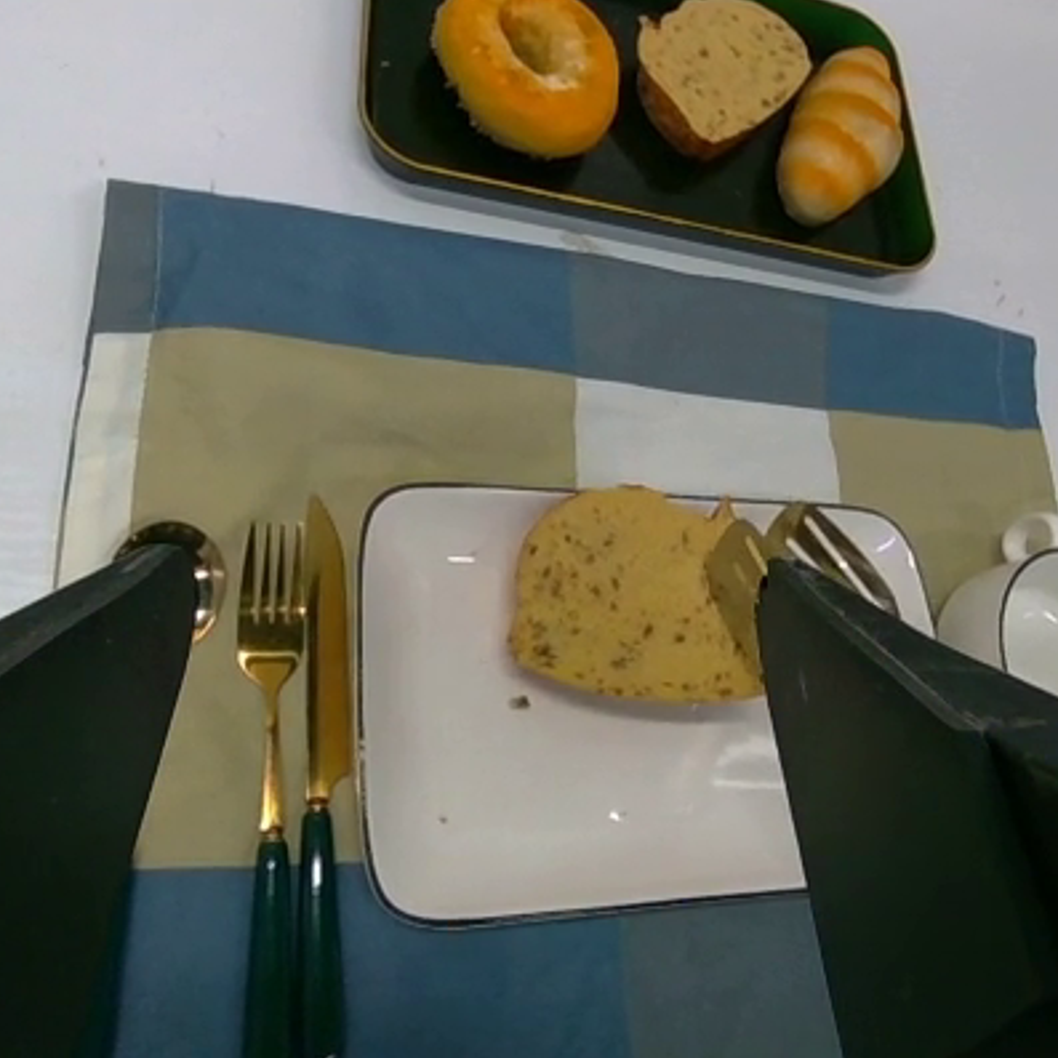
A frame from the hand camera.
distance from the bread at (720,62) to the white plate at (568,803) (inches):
14.9
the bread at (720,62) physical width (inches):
3.0
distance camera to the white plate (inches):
15.2
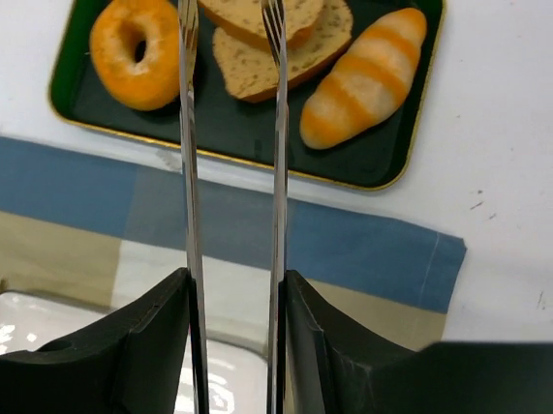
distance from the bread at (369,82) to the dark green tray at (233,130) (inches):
4.5
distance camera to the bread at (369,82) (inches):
11.0
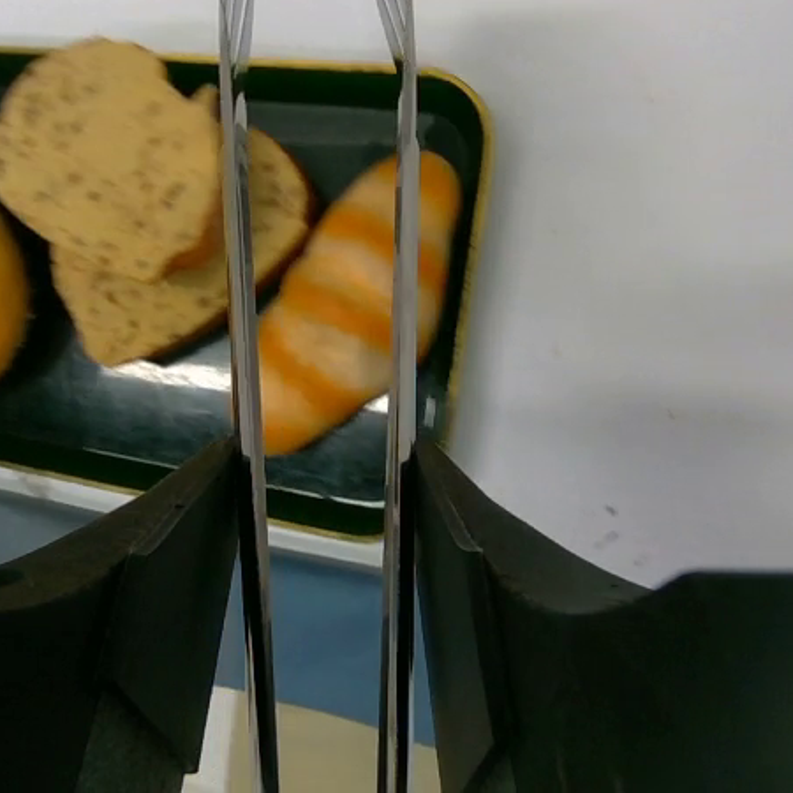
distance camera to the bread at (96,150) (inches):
10.1
